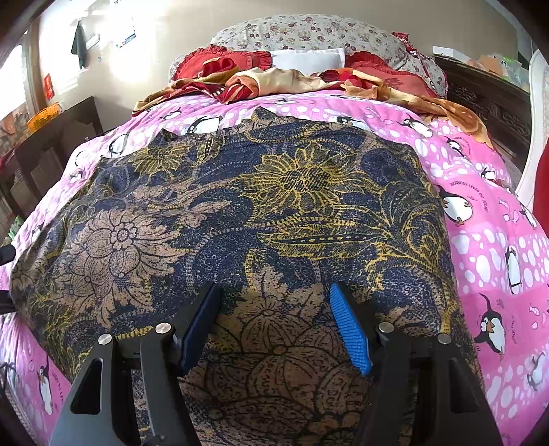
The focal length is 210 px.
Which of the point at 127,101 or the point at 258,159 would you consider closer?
the point at 258,159

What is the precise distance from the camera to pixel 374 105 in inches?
10.05

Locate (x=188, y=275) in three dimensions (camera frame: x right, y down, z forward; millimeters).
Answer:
(-53, 32, 122)

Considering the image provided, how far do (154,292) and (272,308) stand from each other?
0.248 ft

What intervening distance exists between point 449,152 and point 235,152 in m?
0.266

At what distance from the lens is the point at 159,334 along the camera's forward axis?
0.211ft

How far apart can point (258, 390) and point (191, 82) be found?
475 millimetres

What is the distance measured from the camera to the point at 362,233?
126 millimetres

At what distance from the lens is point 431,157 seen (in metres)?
0.198

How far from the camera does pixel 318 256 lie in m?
0.123

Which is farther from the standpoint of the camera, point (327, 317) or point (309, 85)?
point (309, 85)

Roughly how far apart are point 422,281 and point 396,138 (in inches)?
7.33

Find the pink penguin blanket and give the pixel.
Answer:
(490, 248)

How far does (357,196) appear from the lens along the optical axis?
0.145 meters

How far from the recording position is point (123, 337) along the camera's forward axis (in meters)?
0.091

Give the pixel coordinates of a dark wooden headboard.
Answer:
[490, 102]

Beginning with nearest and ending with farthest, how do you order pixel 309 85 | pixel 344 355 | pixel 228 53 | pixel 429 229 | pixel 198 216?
1. pixel 344 355
2. pixel 429 229
3. pixel 198 216
4. pixel 309 85
5. pixel 228 53

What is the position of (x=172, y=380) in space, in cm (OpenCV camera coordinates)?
(-3.1, 4.7, 4.6)

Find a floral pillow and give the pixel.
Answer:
(310, 33)

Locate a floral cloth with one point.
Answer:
(275, 213)

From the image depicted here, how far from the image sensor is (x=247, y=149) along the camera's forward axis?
0.195m
